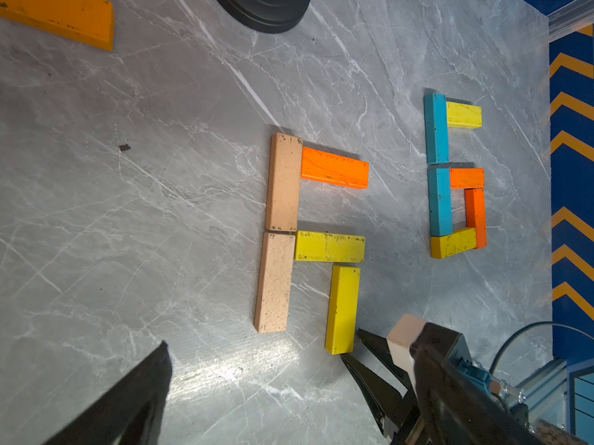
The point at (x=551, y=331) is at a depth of 558mm.
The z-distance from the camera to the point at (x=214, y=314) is 229mm.
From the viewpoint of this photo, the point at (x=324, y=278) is 282mm away.
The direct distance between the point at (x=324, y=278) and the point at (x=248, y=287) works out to 88mm.
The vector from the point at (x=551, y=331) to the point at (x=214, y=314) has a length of 731mm.
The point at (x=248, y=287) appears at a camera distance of 242mm.
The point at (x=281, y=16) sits 238mm from the camera.
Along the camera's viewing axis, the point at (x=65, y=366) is 182mm out.
